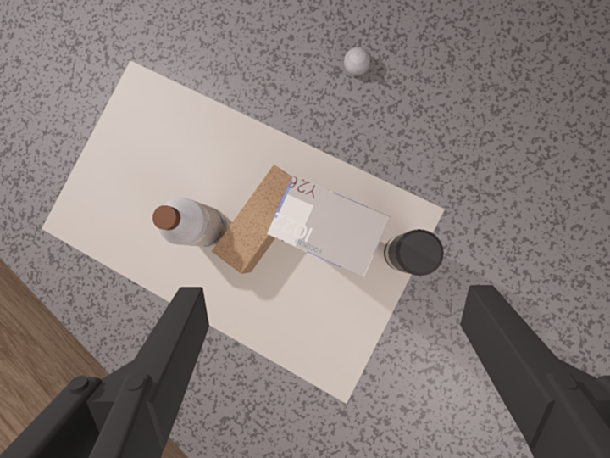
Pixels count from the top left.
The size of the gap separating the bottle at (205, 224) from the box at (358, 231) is 0.122 m.
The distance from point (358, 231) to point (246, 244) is 0.245 m.
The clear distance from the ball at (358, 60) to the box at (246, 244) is 0.185 m.
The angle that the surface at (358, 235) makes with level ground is 0 deg.
